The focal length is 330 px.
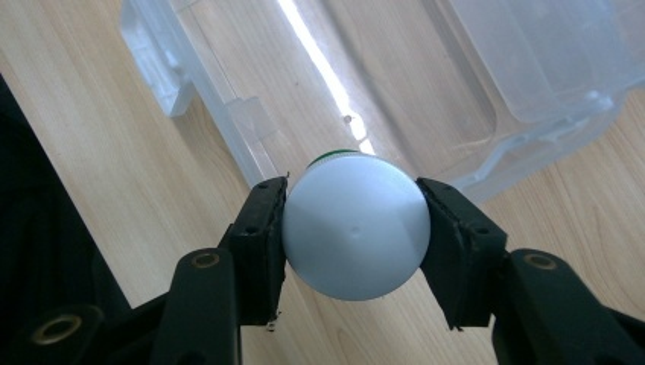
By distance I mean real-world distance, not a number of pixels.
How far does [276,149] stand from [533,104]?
210mm

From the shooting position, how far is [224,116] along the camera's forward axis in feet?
0.54

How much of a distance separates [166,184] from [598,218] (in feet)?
1.13

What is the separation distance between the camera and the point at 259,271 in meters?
0.07

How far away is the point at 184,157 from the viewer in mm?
258

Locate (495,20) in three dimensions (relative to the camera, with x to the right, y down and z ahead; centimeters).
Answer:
(14.0, -13.1, 26.6)

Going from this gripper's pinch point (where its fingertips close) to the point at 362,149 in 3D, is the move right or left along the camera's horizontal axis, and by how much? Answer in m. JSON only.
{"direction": "right", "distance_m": 0.023}

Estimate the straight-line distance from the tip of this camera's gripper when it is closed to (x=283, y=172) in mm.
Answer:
153

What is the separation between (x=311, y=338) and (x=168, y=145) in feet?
0.62

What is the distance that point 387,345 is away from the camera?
0.848 ft

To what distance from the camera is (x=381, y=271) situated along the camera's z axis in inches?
3.37

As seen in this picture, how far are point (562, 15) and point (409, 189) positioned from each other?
0.28 m

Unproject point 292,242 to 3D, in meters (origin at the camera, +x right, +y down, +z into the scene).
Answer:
(-0.008, 0.016, 0.087)

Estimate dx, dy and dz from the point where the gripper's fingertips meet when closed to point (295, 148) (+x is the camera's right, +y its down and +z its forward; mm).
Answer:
(-29, -33, 148)

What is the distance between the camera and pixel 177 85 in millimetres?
185

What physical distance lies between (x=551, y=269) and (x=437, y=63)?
0.23 metres

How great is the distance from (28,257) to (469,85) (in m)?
0.40

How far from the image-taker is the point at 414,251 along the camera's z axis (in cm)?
8.6

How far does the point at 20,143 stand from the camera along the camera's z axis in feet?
1.01

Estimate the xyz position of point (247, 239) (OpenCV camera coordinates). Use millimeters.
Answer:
(-16, 12, 71)

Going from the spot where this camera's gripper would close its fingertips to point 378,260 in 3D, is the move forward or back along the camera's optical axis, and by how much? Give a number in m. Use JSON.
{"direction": "back", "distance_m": 0.027}

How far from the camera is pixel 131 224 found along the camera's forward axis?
0.26m
